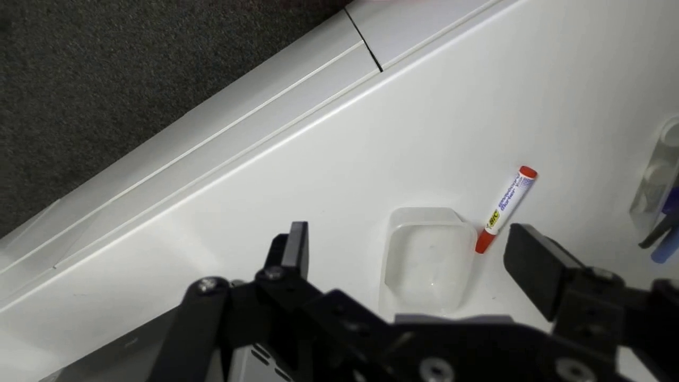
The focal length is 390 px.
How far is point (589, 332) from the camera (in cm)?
8.9
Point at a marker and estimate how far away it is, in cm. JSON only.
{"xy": [527, 175], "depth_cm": 47.5}
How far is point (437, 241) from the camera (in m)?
0.527
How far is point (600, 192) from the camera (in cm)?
50.0
